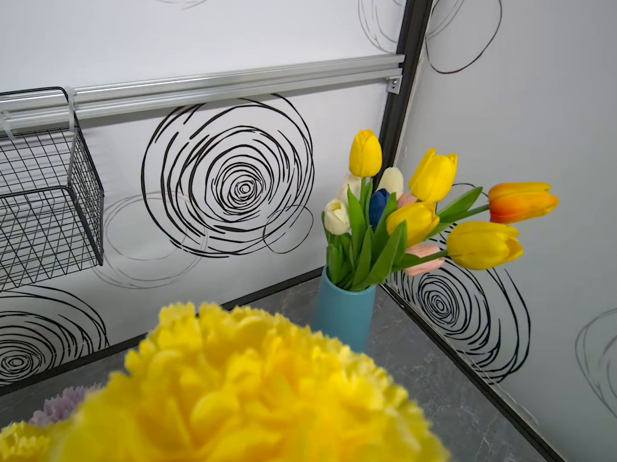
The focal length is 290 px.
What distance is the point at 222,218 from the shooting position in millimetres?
534

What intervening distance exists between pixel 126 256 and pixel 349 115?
1.571 feet

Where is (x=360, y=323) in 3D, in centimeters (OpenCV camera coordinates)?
(6.7, 11.7, 40.7)

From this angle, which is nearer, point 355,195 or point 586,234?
point 355,195

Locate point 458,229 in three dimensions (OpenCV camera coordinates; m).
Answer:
(0.110, -0.002, 0.231)

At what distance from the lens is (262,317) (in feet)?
0.308

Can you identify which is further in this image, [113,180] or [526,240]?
[526,240]

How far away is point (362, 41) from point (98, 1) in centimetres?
38.8

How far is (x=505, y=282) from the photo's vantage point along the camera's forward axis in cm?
51.2

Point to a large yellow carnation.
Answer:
(241, 402)

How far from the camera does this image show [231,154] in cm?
47.8

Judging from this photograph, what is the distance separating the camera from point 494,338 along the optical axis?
0.555 meters

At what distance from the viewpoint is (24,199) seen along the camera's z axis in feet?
1.122

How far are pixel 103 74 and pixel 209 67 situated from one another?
13.5cm

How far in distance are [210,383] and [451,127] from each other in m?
0.557

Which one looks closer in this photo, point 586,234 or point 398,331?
point 586,234

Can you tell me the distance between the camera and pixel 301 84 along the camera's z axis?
0.444 metres

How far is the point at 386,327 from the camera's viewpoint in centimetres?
60.6
